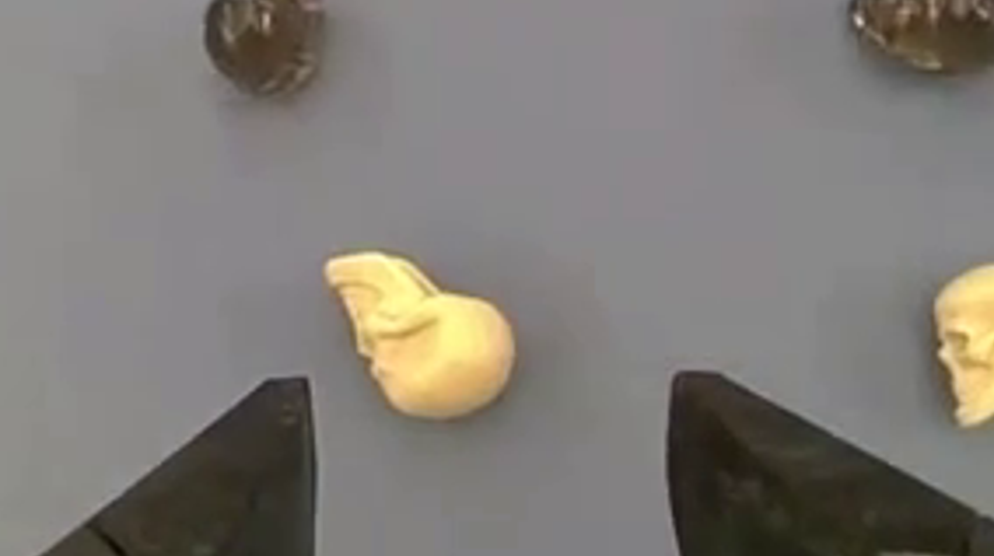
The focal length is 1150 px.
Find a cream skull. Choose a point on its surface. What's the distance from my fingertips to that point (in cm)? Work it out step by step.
Where the fingertips would meet: pixel (489, 450), depth ~ 10.9 cm
Cream skull: pixel (428, 340), depth ~ 17.5 cm
Ahead = object depth - fingertip depth = 17.5 - 10.9 = 6.6 cm
Right of the fingertips ~ -0.3 cm
Down from the fingertips ~ -0.5 cm
Straight-line distance = sqrt(ahead**2 + right**2 + down**2) = sqrt(6.6**2 + (-0.3)**2 + (-0.5)**2) = 6.6 cm
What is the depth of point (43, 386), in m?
0.20
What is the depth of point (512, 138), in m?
0.20
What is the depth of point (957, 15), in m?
0.18
